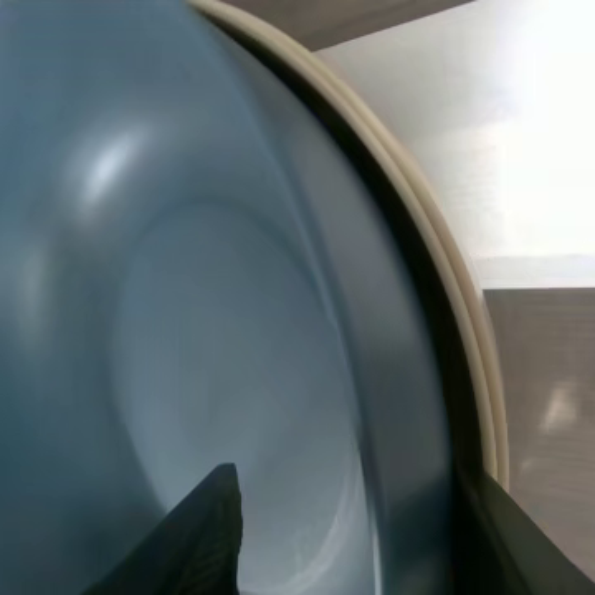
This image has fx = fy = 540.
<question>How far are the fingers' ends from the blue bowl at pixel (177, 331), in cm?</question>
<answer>9.6 centimetres</answer>
